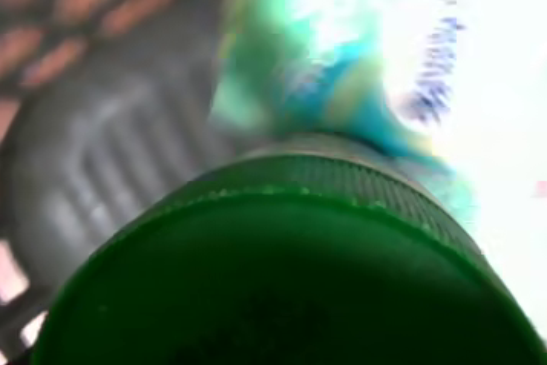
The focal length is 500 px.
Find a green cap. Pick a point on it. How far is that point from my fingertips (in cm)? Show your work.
Where the fingertips would meet: pixel (282, 340), depth ≈ 9.5 cm
Green cap: pixel (293, 309), depth ≈ 6.0 cm
Ahead = object depth - fingertip depth = 6.0 - 9.5 = -3.5 cm
Right of the fingertips ≈ 0.2 cm
Down from the fingertips ≈ -1.6 cm
Distance = √(ahead² + right² + down²) = √((-3.5)² + 0.2² + (-1.6)²) = 3.9 cm
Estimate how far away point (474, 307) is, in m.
0.059
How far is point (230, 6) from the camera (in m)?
0.154
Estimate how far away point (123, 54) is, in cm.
16.4
